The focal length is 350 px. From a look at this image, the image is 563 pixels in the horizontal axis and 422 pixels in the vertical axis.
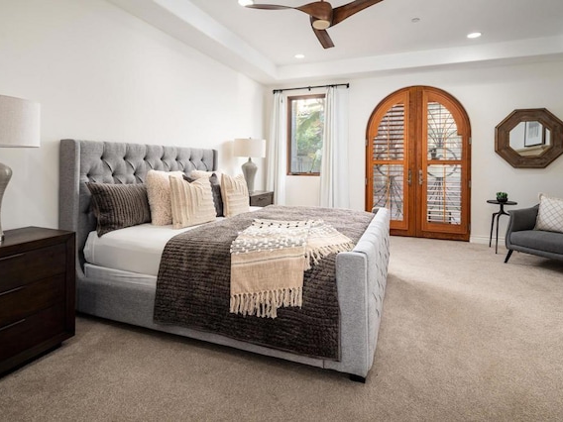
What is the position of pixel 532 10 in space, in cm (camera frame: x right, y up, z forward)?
(257, 205, 350)

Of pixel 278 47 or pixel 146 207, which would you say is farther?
pixel 278 47

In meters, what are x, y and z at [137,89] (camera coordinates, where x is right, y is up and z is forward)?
(-1.35, 1.14, 3.32)

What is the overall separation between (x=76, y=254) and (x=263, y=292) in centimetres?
139

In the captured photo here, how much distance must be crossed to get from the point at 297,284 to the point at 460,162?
4253 millimetres

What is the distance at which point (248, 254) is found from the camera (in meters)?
1.88

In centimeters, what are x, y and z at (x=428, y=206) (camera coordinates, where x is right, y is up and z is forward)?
(221, 7, 519)

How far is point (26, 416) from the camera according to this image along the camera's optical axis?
59.2 inches

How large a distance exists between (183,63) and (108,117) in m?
1.29

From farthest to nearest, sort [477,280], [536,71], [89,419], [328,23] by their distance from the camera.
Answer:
[536,71] > [477,280] > [328,23] > [89,419]

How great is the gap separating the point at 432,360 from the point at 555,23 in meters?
4.10

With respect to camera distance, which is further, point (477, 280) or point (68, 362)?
point (477, 280)

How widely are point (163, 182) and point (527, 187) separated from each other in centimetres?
477

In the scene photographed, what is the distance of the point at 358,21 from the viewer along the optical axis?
3815mm

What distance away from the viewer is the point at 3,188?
6.24ft

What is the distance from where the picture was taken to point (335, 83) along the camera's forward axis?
18.2ft

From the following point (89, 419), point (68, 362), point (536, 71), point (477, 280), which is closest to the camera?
point (89, 419)

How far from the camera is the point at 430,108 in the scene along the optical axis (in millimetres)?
5085

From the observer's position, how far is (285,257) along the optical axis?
1.80 metres

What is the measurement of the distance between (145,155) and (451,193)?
4.18 metres

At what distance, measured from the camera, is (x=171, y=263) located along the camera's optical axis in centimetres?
208

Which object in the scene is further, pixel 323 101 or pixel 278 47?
pixel 323 101

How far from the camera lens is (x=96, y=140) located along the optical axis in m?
2.93
